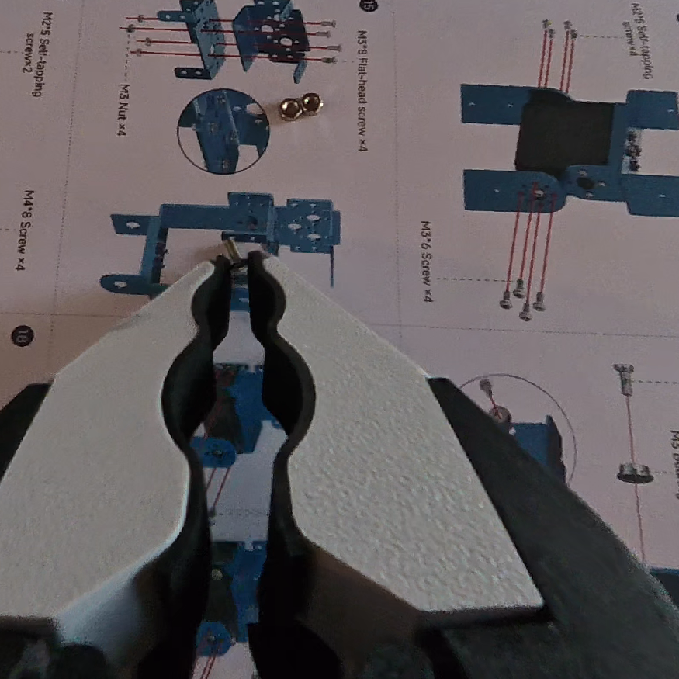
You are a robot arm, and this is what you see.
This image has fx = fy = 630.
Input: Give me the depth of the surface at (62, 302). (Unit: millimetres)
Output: 144 millimetres.
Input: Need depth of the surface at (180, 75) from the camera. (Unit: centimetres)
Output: 16.2 centimetres.
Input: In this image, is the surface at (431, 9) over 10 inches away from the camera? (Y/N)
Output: N.
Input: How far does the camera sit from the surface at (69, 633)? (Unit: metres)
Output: 0.061 metres.
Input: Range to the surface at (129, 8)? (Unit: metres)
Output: 0.163 metres.
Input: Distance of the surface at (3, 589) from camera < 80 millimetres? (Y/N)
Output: Y.
